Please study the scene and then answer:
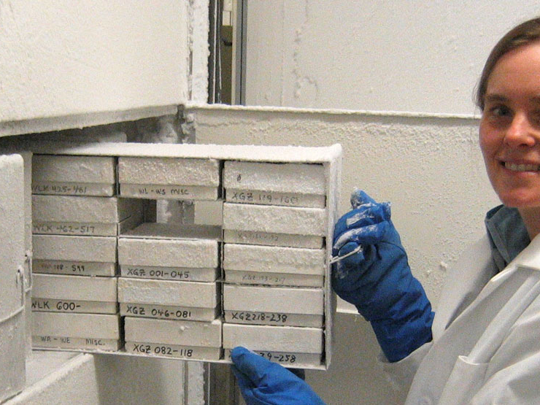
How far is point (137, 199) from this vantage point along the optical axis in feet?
4.30

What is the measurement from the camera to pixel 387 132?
1610mm

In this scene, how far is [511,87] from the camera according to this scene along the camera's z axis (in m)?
0.99

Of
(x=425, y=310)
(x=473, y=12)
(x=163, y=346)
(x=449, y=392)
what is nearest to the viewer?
(x=449, y=392)

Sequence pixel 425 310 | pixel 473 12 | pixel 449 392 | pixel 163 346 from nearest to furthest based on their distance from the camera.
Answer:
pixel 449 392
pixel 163 346
pixel 425 310
pixel 473 12

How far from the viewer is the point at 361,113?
161 centimetres

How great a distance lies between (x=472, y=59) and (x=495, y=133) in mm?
737

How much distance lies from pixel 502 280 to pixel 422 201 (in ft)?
1.89

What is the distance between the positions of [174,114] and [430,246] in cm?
73

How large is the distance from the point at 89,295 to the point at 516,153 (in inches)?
30.2

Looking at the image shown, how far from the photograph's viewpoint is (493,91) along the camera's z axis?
3.39ft

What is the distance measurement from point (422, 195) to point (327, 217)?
1.84 feet

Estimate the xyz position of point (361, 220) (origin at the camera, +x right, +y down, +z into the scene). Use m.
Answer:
(0.17, 0.03, 1.23)

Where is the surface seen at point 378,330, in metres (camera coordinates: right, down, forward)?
(0.24, 0.28, 1.45)

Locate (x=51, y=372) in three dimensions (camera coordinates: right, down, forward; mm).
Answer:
(-360, 281, 1125)

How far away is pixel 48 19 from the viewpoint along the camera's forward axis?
103cm

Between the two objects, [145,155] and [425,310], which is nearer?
[145,155]

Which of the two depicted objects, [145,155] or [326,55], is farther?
[326,55]

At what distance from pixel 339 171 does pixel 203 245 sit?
35cm

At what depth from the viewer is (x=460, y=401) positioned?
39.6 inches

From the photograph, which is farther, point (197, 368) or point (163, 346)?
point (197, 368)

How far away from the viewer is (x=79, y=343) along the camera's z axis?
122 cm

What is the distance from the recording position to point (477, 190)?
5.24ft
